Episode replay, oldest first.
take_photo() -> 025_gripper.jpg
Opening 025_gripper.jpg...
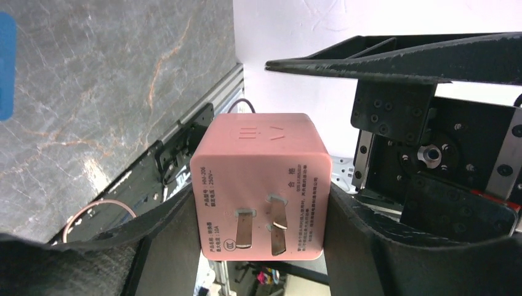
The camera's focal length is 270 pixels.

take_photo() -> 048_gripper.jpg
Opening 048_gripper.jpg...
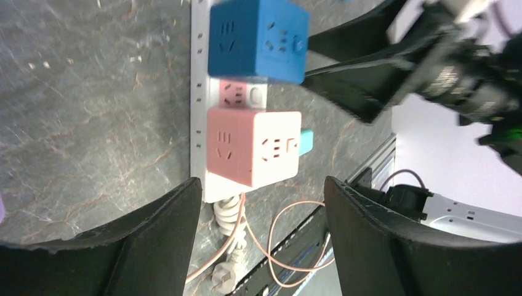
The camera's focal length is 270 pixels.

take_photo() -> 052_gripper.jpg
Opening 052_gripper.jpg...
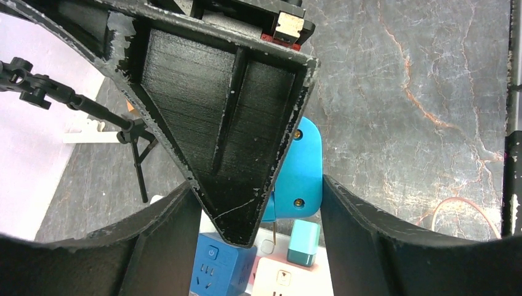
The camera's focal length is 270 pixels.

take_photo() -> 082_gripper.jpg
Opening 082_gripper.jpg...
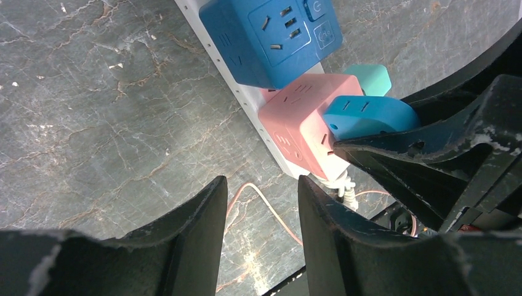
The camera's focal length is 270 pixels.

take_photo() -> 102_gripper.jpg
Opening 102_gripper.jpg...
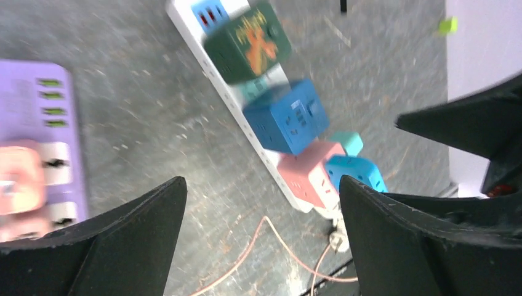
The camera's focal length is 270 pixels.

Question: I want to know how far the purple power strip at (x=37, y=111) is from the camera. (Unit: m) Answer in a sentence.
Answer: The purple power strip at (x=37, y=111) sits 0.201 m from the camera.

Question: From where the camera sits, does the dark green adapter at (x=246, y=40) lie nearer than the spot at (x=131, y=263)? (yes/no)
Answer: no

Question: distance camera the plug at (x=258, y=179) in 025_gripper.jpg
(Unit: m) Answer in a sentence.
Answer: The distance from the camera to the plug at (x=258, y=179) in 025_gripper.jpg is 0.111 m.

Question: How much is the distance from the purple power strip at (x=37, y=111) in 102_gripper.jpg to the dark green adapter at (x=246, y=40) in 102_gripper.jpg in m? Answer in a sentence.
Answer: A string stretched from the purple power strip at (x=37, y=111) in 102_gripper.jpg to the dark green adapter at (x=246, y=40) in 102_gripper.jpg would measure 0.173 m.

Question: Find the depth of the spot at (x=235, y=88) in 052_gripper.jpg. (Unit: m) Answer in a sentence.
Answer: The spot at (x=235, y=88) in 052_gripper.jpg has a depth from the camera of 0.087 m.

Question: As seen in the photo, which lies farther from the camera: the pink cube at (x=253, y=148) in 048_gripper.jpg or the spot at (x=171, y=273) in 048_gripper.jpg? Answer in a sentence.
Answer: Looking at the pink cube at (x=253, y=148) in 048_gripper.jpg and the spot at (x=171, y=273) in 048_gripper.jpg, the one further back is the pink cube at (x=253, y=148) in 048_gripper.jpg.

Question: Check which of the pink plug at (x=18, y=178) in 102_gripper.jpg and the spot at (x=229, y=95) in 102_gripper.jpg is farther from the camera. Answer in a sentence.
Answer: Measured from the camera, the farther of the pink plug at (x=18, y=178) in 102_gripper.jpg and the spot at (x=229, y=95) in 102_gripper.jpg is the spot at (x=229, y=95) in 102_gripper.jpg.

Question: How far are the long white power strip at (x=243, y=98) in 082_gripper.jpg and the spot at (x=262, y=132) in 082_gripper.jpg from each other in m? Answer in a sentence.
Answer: The estimated distance from the spot at (x=262, y=132) in 082_gripper.jpg to the long white power strip at (x=243, y=98) in 082_gripper.jpg is 0.039 m.

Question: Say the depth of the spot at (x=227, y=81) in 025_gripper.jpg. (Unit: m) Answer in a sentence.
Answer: Along the camera's viewing axis, the spot at (x=227, y=81) in 025_gripper.jpg is 0.665 m out.

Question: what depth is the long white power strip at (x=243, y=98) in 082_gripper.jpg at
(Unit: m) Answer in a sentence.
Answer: The camera's distance to the long white power strip at (x=243, y=98) in 082_gripper.jpg comes out to 0.225 m.

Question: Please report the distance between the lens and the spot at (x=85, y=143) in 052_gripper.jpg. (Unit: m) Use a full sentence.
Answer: The camera's distance to the spot at (x=85, y=143) in 052_gripper.jpg comes out to 0.530 m.

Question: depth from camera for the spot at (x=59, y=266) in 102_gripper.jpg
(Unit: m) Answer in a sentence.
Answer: The scene depth at the spot at (x=59, y=266) in 102_gripper.jpg is 0.057 m.

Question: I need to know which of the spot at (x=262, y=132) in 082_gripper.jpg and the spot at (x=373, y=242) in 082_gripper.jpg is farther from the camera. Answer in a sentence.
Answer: When the spot at (x=262, y=132) in 082_gripper.jpg and the spot at (x=373, y=242) in 082_gripper.jpg are compared by camera distance, the farther is the spot at (x=262, y=132) in 082_gripper.jpg.

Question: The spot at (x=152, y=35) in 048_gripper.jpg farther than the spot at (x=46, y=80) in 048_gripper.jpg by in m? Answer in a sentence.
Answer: Along the optical axis, the spot at (x=152, y=35) in 048_gripper.jpg lies beyond the spot at (x=46, y=80) in 048_gripper.jpg by 0.045 m.

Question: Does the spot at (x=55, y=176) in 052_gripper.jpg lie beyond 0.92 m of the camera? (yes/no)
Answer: no

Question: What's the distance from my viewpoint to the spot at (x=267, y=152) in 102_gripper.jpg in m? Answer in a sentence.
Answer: The camera is separated from the spot at (x=267, y=152) in 102_gripper.jpg by 0.323 m.

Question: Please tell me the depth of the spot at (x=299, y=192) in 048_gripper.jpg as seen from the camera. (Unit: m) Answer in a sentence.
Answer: Relative to the camera, the spot at (x=299, y=192) in 048_gripper.jpg sits at a depth of 0.425 m.

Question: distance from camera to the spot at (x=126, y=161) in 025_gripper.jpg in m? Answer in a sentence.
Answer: In camera coordinates, the spot at (x=126, y=161) in 025_gripper.jpg has a depth of 0.378 m.

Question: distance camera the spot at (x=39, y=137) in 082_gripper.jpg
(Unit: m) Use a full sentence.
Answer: The camera's distance to the spot at (x=39, y=137) in 082_gripper.jpg comes out to 0.177 m.

